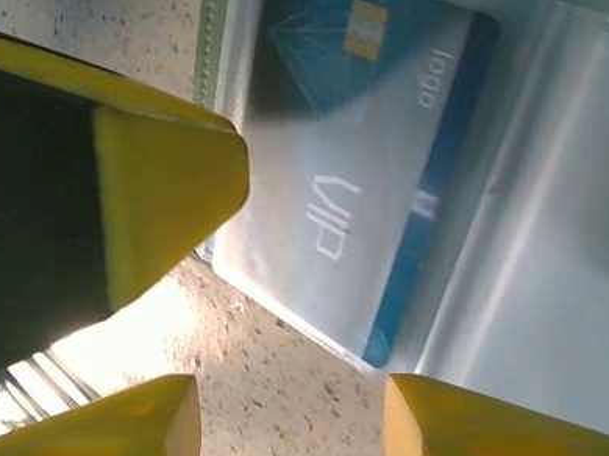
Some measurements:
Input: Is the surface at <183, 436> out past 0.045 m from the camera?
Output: Yes.
